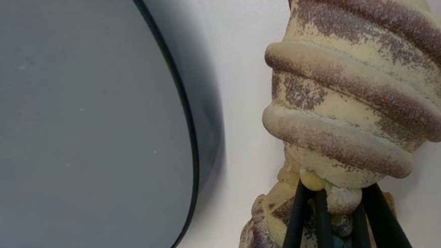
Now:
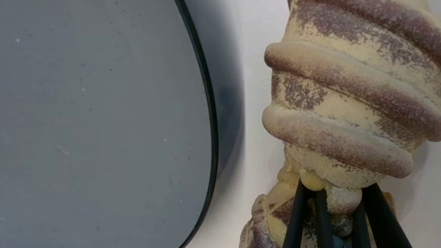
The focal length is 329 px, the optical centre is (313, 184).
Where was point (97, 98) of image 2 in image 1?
[89, 113]
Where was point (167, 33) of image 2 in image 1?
[146, 55]
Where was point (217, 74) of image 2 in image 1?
[197, 89]
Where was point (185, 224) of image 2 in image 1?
[173, 228]
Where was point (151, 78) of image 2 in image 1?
[136, 95]
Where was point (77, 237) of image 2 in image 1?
[77, 240]
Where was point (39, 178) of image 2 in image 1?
[41, 187]
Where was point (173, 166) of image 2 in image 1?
[160, 174]
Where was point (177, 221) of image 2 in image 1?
[166, 225]
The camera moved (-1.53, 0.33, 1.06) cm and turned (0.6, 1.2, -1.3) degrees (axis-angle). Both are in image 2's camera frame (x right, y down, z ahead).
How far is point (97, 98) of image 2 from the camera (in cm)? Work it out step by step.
Same point in image 1: (89, 113)
Lens distortion: small
Without the rotation = (89, 113) rotated by (-0.6, -1.2, 1.3) degrees = (81, 110)
Parallax in x = 81 - 97 = -16 px
Pixels from centre = 81 - 313 = -232 px
Depth = (focal length * move right - pixels from centre * move ahead) / parallax = (329 * (-1.53) - (-232) * 1.06) / (-16) = (-503.37 - (-245.92)) / (-16) = -257.45 / (-16) = 16.1 cm
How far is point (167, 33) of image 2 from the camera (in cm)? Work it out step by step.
Same point in image 1: (146, 55)
Lens distortion: small
Without the rotation = (146, 55) rotated by (-0.6, -1.2, 1.3) degrees = (141, 54)
Parallax in x = 141 - 167 = -26 px
Pixels from centre = 141 - 313 = -172 px
Depth = (focal length * move right - pixels from centre * move ahead) / parallax = (329 * (-1.53) - (-172) * 1.06) / (-26) = (-503.37 - (-182.32)) / (-26) = -321.05 / (-26) = 12.3 cm
